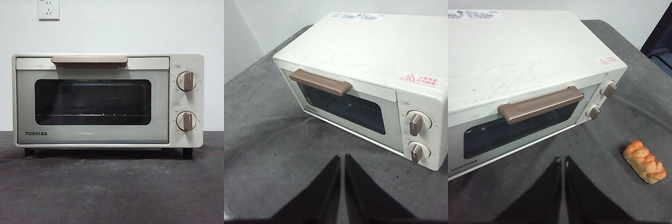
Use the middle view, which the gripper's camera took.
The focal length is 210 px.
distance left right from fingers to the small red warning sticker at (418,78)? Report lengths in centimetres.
Right 10.3 cm
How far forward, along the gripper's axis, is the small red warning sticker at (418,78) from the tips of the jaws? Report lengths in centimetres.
17.6 cm
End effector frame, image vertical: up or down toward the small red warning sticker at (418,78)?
Up
